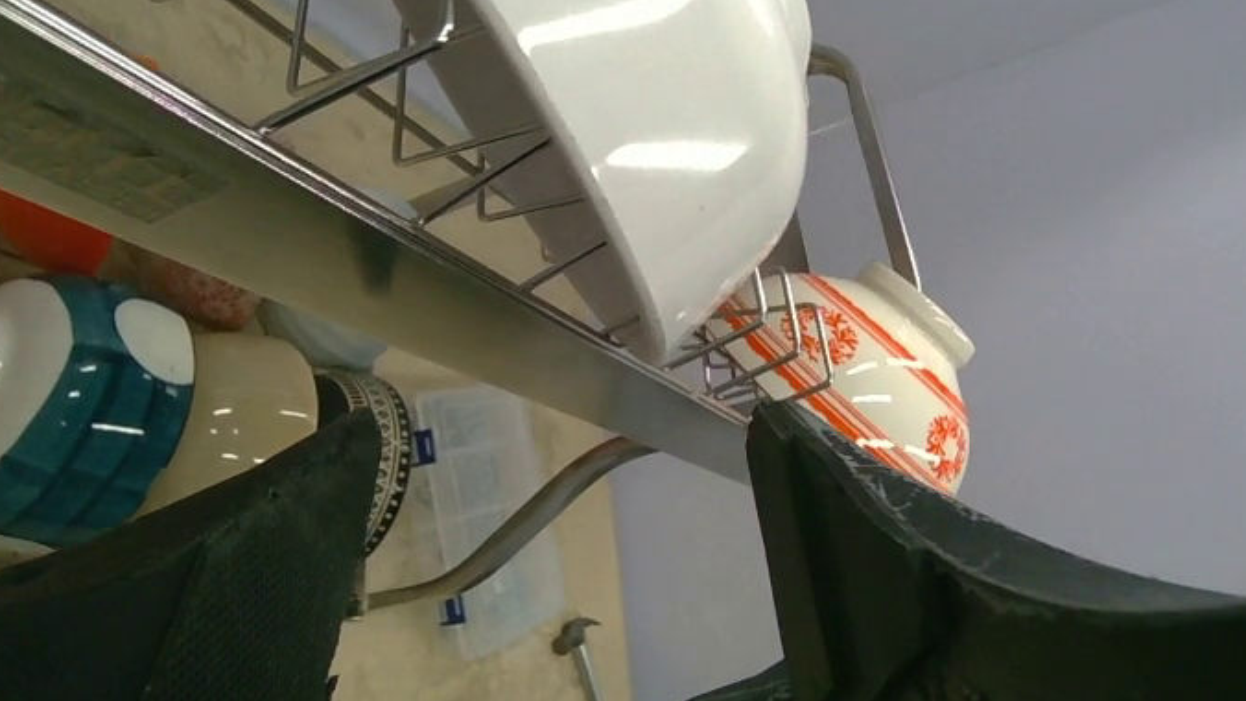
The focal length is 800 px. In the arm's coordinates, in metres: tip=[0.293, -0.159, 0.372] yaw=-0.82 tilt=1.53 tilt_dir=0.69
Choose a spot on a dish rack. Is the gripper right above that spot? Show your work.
Dish rack: pixel (561, 364)
Where the gripper would land: left of the picture
Offset right in the picture ≈ 0.014 m
Offset up in the picture ≈ 0.024 m
Picture right, in the arm's axes = (cos(yaw), sin(yaw)) = (cos(-0.82), sin(-0.82)) = (0.682, -0.731)
Picture up, in the arm's axes = (-sin(yaw), cos(yaw)) = (0.731, 0.682)
Move = offset right × picture right + offset up × picture up = 0.014 × (0.682, -0.731) + 0.024 × (0.731, 0.682) = (0.027, 0.006) m
Target = tip + move = (0.293, -0.159) + (0.027, 0.006) = (0.320, -0.153) m
Length of the move = √(0.027² + 0.006²) = 0.028 m
Lined up (within 0.02 m)? 0.028 ≥ 0.02, so no
